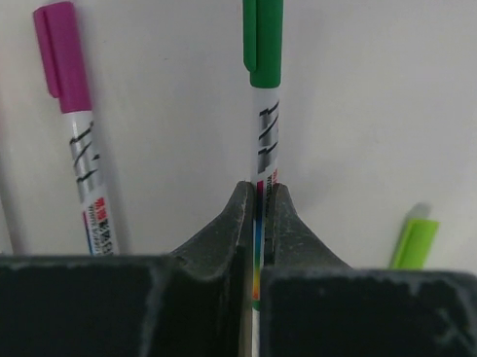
Would nudging the camera rightward bring the magenta cap located at (55, 19) closer to the middle of the view?
A: yes B: no

B

After mirroring the image left-to-right, is the magenta cap located at (55, 19) on the right or left side?
A: right B: left

A

